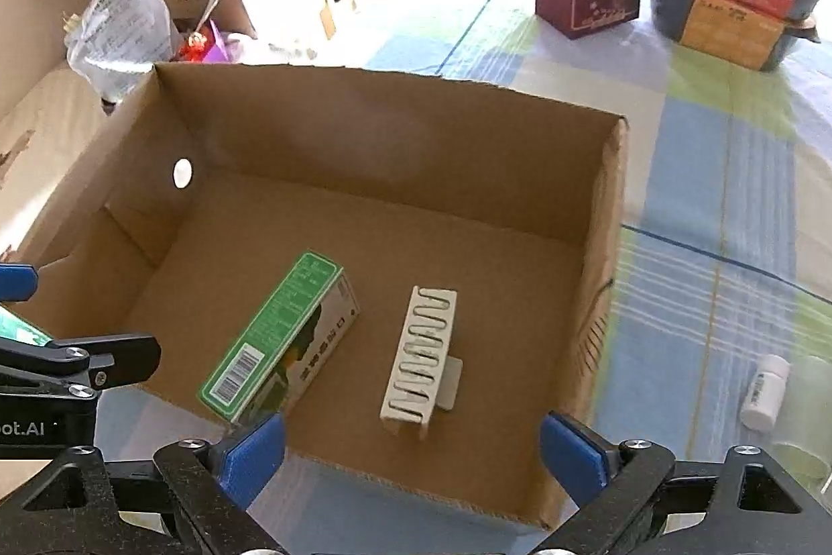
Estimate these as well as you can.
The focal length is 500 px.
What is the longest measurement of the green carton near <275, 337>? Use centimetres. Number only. 11
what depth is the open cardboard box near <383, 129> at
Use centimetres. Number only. 32
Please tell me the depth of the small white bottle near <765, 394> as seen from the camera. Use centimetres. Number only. 26
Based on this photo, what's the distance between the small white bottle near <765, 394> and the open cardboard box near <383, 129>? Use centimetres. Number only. 31
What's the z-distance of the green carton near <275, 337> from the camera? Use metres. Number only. 0.28
